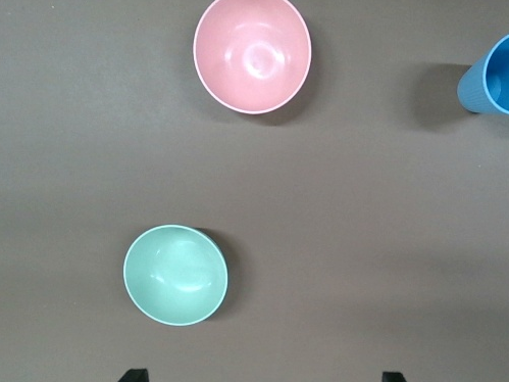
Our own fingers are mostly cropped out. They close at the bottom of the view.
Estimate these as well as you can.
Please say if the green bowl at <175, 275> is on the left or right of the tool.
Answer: left
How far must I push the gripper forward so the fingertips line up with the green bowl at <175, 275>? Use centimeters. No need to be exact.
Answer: 39 cm
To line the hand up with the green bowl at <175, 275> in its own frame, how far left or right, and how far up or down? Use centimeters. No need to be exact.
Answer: left: 15 cm, then down: 4 cm
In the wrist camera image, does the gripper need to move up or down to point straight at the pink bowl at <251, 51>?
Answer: up
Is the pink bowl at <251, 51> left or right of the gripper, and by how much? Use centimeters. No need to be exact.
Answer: left: 4 cm
